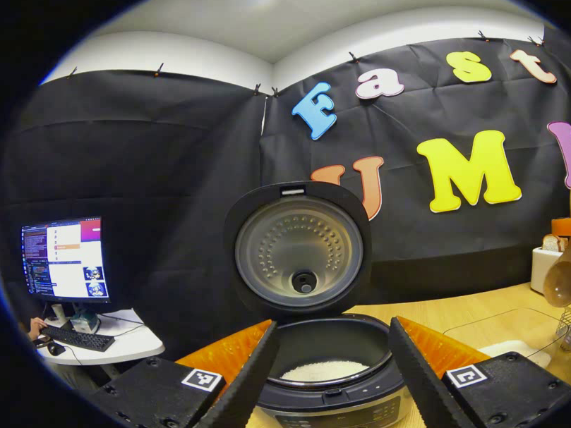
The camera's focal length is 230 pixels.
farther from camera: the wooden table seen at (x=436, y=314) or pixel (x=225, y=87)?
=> pixel (x=225, y=87)
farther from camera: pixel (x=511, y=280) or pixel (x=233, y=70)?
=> pixel (x=233, y=70)
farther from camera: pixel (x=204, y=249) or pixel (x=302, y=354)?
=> pixel (x=204, y=249)
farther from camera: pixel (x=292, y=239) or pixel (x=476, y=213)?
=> pixel (x=476, y=213)
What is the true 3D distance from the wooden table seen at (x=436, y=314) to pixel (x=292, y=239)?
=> 53.1 cm
